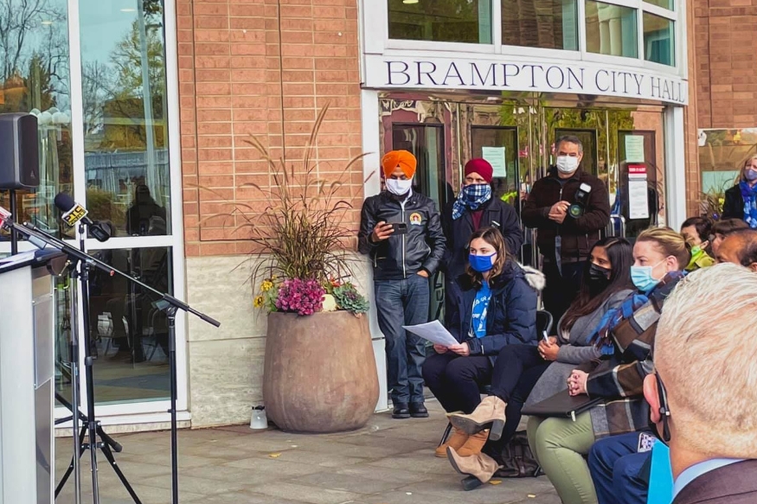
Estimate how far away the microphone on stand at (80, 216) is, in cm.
479.7
